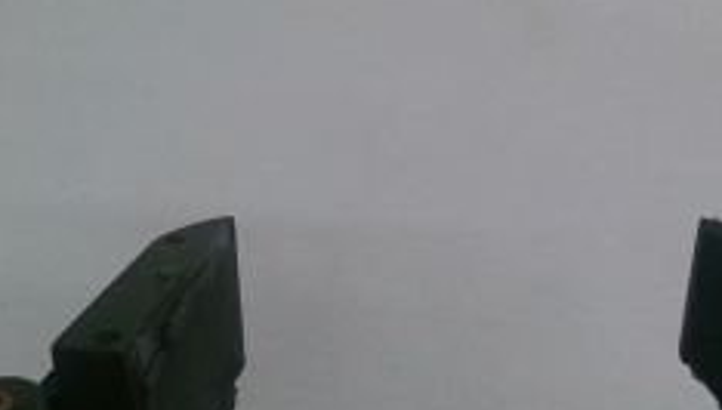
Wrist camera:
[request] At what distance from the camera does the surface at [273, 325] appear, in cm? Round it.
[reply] 17
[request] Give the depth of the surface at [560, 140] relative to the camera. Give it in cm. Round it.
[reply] 24
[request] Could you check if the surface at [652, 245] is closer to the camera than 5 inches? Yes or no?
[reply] no
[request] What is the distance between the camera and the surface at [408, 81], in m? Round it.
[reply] 0.25
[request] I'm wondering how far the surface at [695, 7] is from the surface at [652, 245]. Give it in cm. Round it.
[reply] 18
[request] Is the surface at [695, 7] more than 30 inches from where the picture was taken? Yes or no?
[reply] no
